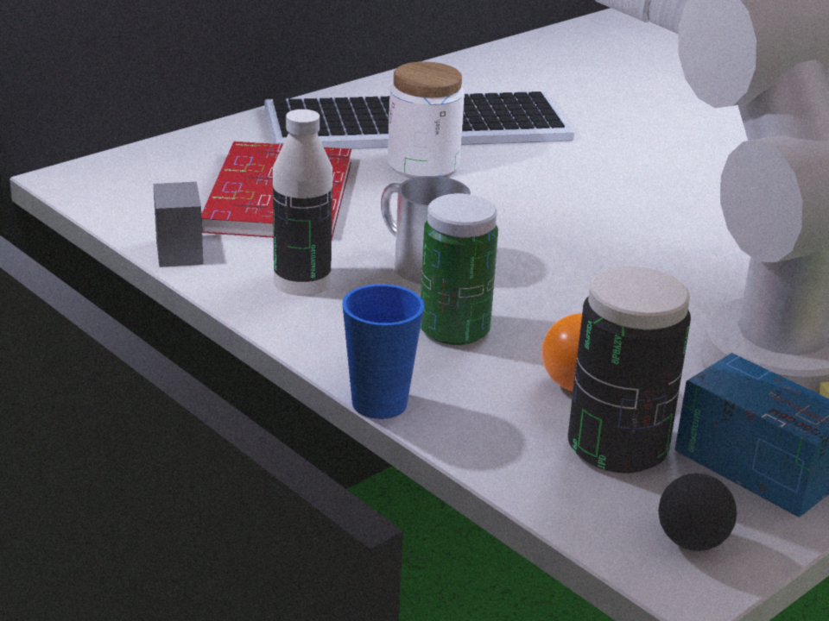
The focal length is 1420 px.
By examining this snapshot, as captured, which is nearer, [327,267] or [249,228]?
[327,267]

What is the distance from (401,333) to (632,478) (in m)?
0.216

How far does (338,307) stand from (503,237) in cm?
22.7

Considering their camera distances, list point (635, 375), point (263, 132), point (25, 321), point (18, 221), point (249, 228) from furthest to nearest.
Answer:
point (263, 132) → point (18, 221) → point (249, 228) → point (635, 375) → point (25, 321)

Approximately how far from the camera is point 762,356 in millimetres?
1224

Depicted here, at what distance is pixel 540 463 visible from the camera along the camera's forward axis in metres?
1.135

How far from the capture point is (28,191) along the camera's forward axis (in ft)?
5.008

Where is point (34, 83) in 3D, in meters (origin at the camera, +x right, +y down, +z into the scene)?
(-0.409, -0.244, 1.523)

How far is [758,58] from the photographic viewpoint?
114.0 cm

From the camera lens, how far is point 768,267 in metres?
1.203

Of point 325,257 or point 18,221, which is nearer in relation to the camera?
point 325,257

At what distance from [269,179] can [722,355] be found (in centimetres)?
54.8

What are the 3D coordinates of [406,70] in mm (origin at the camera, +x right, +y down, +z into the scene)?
(-9, -266, 1571)

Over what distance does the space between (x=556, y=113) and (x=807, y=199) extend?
64.8 centimetres

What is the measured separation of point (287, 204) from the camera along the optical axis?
130.7 centimetres

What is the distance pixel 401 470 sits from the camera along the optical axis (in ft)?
3.816

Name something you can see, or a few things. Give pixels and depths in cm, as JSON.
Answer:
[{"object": "box", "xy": [757, 432], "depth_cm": 108.9}, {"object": "keyboard", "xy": [478, 123], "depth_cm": 169.4}]

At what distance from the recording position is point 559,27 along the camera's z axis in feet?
6.775
